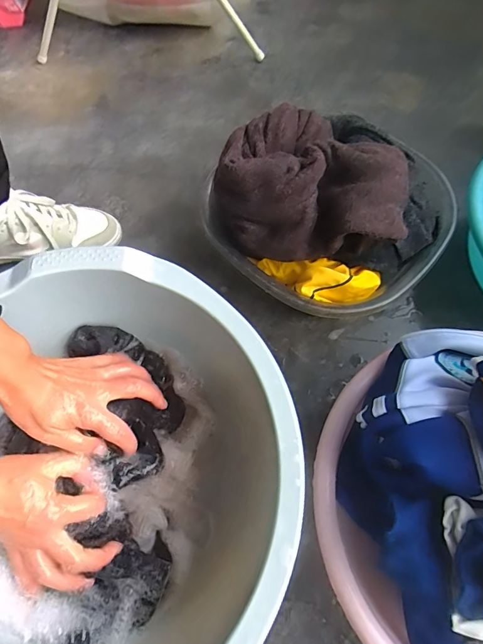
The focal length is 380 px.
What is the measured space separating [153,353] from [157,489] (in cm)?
15.6

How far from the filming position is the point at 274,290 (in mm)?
451

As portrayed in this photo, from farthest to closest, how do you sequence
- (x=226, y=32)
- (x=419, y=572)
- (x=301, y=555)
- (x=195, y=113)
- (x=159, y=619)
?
(x=226, y=32)
(x=195, y=113)
(x=301, y=555)
(x=159, y=619)
(x=419, y=572)

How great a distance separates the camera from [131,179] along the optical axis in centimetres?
65.0

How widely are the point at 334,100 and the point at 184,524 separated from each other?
73.8 centimetres

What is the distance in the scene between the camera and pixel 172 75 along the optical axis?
2.423 ft

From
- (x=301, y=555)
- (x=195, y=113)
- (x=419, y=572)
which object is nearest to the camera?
(x=419, y=572)

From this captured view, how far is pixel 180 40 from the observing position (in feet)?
2.551

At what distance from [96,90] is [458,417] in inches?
31.12

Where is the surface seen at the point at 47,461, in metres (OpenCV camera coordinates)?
(-0.179, 0.129, 0.355)

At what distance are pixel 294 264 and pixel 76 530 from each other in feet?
1.198

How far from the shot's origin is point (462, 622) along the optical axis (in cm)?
25.1

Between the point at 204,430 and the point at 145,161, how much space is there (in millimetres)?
468

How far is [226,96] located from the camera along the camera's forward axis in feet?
2.361

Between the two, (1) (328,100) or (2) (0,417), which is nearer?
(2) (0,417)

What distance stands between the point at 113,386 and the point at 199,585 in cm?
22.3

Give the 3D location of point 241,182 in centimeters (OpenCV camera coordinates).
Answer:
(0.0, -14.8, 41.0)

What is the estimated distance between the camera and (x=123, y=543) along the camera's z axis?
38.0cm

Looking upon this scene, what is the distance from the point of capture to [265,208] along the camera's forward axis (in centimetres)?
41.7

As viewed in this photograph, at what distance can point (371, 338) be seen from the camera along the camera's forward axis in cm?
53.5

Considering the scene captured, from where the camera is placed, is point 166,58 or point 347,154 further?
point 166,58

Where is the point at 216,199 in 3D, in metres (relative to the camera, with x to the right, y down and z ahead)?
(-0.030, -0.144, 0.451)

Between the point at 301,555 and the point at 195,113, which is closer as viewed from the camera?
the point at 301,555
